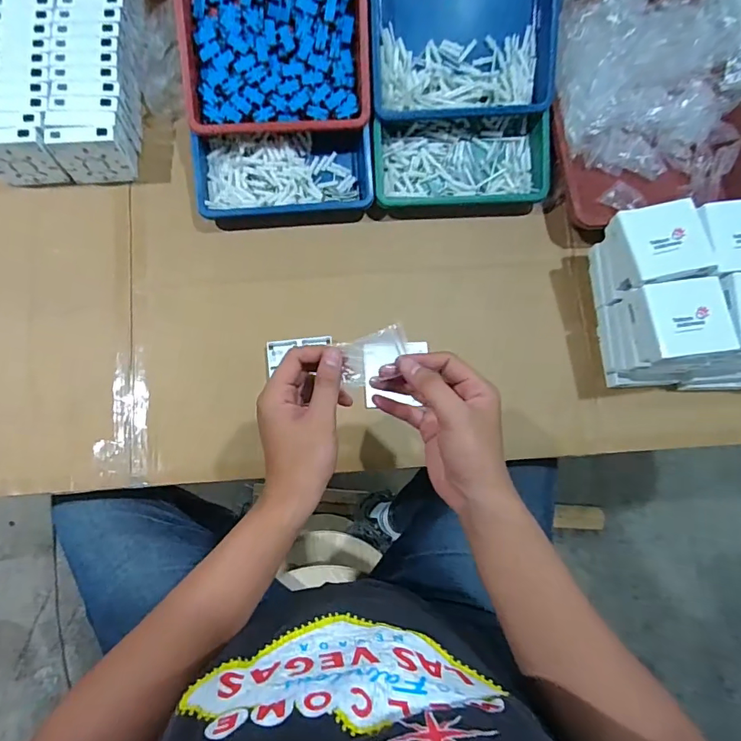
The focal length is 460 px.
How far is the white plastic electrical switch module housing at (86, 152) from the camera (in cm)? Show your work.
Edge pixels: (49, 152), (138, 152)
True size ≈ 11.7 cm
Size in the image = 138 - 49 = 89 px
Distance = focal length * true size / size in the image = 460 * 11.7 / 89 = 60.5 cm
